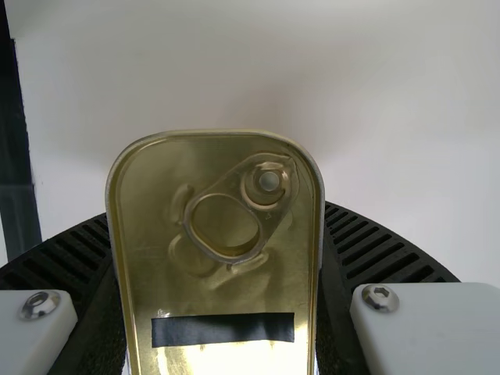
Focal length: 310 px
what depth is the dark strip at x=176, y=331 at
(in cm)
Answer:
8 centimeters from the camera.
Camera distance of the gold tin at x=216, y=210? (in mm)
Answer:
The depth is 78 millimeters.
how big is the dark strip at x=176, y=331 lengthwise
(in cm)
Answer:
It measures roughly 4 centimeters.
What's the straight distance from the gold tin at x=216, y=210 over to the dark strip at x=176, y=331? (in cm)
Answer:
Roughly 4 centimeters.
